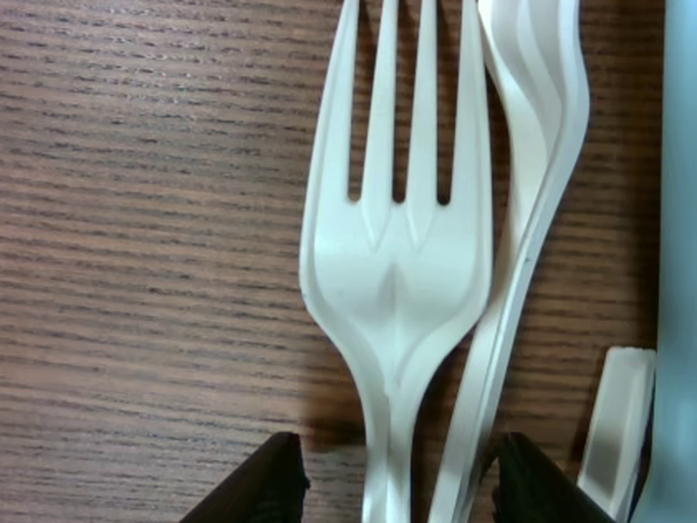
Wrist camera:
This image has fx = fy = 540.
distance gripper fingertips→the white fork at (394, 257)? about 1.5 inches
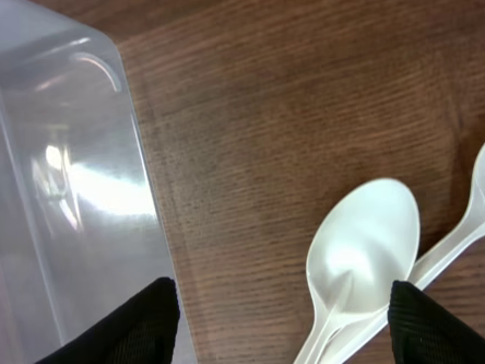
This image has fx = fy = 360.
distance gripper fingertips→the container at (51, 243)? about 5.7 inches
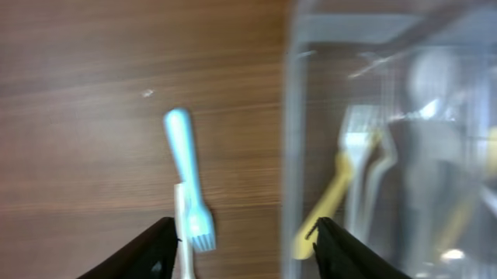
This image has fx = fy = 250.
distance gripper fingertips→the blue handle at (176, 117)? about 7.6 inches
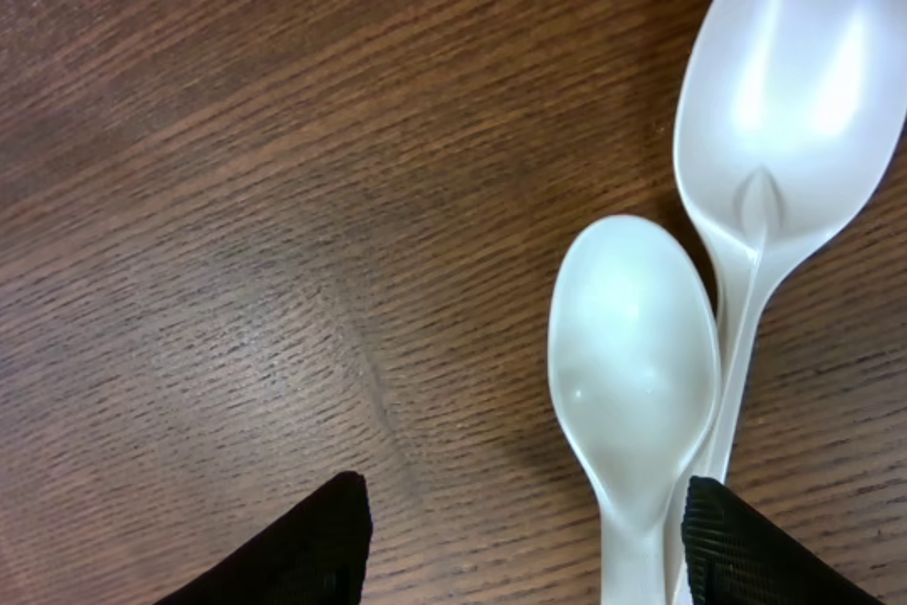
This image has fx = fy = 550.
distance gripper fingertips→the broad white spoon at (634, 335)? about 1.4 inches
